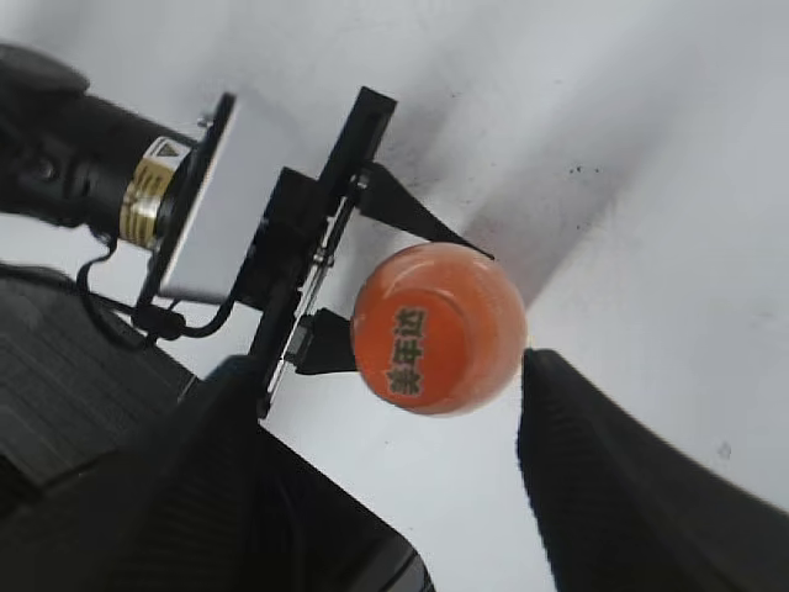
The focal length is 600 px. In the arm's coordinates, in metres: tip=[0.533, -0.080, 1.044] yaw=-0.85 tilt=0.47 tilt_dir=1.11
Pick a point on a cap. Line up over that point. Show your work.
Cap: at (430, 332)
Spot straight below the gripper: (414, 372)
Offset right in the image: about 0.004 m
Offset up in the image: about 0.010 m
Image right, in the arm's axes = (cos(yaw), sin(yaw)) = (cos(-0.85), sin(-0.85)) = (0.660, -0.751)
Image up, in the arm's axes = (-sin(yaw), cos(yaw)) = (0.751, 0.660)
Move = offset right * image right + offset up * image up = 0.004 * (0.660, -0.751) + 0.010 * (0.751, 0.660) = (0.010, 0.004) m
Goal = tip + move = (0.533, -0.080) + (0.010, 0.004) = (0.543, -0.076) m
Length of the move = sqrt(0.010^2 + 0.004^2) = 0.011 m
Lined up already (within 0.02 m)? 0.011 < 0.02, so yes
